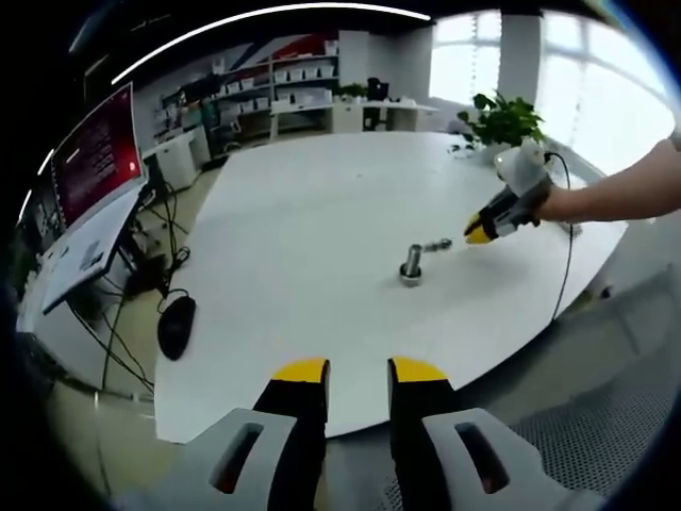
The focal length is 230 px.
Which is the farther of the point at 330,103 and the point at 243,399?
the point at 330,103

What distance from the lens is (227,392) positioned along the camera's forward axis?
0.714 feet

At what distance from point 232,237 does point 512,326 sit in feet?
1.825

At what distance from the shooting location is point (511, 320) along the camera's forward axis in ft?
0.942

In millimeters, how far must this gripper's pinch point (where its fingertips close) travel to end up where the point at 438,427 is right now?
78

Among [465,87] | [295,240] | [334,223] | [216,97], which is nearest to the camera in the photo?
[295,240]

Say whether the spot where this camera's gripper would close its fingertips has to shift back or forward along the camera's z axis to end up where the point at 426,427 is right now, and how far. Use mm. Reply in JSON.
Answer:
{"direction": "back", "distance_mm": 72}

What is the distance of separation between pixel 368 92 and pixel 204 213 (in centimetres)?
365.7

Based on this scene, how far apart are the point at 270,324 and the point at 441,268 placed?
28.8 cm

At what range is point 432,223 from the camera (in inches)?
18.35

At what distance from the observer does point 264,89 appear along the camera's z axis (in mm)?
3618

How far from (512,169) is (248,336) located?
42.8 cm

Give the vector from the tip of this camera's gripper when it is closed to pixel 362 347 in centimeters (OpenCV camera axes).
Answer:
(1.2, 6.1, 14.9)

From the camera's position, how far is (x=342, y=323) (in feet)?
0.985

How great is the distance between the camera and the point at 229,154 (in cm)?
334.7

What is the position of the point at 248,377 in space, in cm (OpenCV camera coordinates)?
(-13.6, 14.9, 23.7)

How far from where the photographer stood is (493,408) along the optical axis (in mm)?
201

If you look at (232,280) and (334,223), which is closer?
(232,280)

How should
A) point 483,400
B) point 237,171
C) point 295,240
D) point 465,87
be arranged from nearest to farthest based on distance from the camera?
point 483,400 → point 295,240 → point 237,171 → point 465,87

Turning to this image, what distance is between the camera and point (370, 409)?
0.708 ft

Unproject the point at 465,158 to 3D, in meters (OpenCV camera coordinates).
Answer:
(0.494, -0.456, 0.846)

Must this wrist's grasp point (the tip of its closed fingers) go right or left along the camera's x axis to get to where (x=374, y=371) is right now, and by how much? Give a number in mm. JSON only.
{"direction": "right", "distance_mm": 26}

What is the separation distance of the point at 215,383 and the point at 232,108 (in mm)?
5590

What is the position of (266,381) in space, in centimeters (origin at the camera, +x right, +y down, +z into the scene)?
(-11.0, 15.0, 23.6)

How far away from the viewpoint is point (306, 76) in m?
3.631

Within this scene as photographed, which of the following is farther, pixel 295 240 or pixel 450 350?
pixel 295 240

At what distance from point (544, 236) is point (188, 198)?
3.465 m
